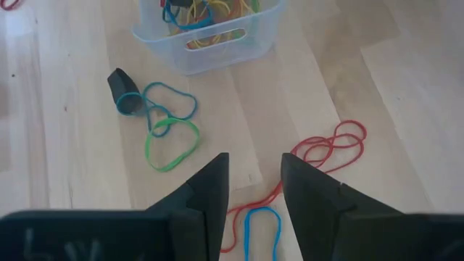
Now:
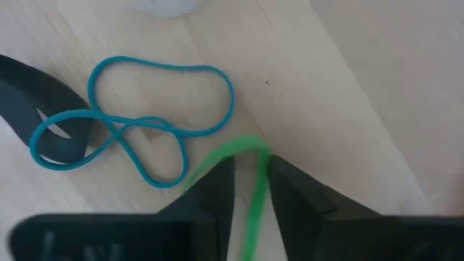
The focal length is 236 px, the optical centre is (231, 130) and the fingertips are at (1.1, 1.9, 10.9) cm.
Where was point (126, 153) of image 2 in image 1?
[146, 118]
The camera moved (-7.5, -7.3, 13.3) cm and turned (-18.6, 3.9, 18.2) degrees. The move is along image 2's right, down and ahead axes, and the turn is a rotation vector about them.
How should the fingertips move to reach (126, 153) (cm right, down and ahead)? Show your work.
Same point in image 1: (146, 118)
Lens distortion: small
Without the rotation = (146, 118) rotated by (18.6, -3.9, -18.2) degrees = (110, 70)
Parallax in y = 70 − 153 = -83 px
Pixels from centre = 70 − 130 = -60 px
Depth = (focal length × move down − pixels from centre × move ahead) / parallax = (236 × (-7.3) − (-60) × 13.3) / (-83) = (-1722.8 − (-798)) / (-83) = -924.8 / (-83) = 11.1 cm
Right of the camera = (x − centre x) × depth / focal length = (126 − 231) × 11.1 / 236 = -4.9 cm
Down from the camera = (y − centre y) × depth / focal length = (153 − 130) × 11.1 / 236 = 1.1 cm
Offset = (right, down, depth) − fingertips = (-4.9, 1.1, 11.1) − (1.1, 1.9, 10.9) = (-6.0, -0.8, 0.2) cm
Between the fingers? no
